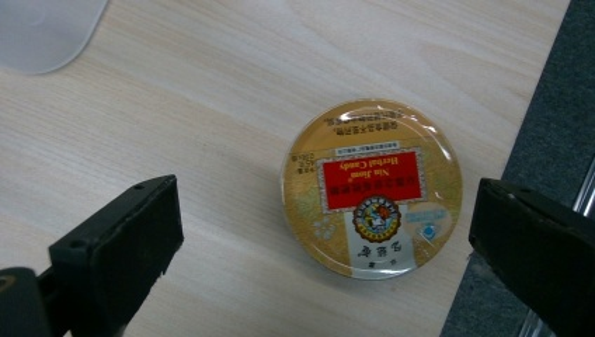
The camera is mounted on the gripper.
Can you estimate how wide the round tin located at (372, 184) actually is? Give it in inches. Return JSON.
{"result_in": 2.7}
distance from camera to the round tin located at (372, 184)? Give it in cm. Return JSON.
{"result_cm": 11.6}
